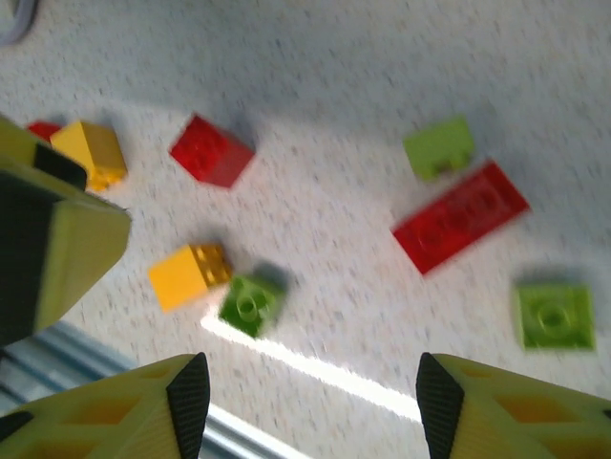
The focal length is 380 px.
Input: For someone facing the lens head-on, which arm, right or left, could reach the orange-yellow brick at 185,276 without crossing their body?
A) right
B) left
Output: A
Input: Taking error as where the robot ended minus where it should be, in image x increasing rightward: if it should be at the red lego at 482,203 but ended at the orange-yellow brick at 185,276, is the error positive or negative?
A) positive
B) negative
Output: B
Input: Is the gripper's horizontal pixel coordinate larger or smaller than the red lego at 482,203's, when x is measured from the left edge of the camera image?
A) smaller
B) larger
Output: A
